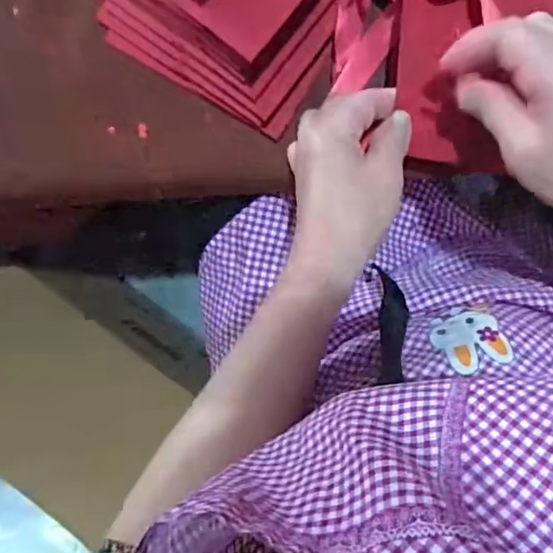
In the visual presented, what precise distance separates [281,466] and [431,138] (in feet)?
0.694

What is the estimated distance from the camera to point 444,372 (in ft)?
1.052

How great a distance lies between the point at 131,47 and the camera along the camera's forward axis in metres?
0.410

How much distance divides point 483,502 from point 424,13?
11.12 inches

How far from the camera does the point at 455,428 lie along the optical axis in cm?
23.6

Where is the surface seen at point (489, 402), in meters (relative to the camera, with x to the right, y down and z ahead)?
(0.099, 0.058, 0.241)

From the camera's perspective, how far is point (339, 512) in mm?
222

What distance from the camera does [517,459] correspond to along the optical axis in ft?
0.707

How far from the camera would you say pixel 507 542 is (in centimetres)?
18.8

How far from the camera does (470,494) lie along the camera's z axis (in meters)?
0.210

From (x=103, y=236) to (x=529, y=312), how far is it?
686 mm

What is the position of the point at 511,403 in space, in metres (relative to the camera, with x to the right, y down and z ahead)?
(0.107, 0.058, 0.236)

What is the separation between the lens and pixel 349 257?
0.989ft

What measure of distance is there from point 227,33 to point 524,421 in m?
0.266

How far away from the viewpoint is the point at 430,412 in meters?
0.248

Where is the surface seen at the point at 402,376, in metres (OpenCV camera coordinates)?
(0.079, 0.061, 0.328)
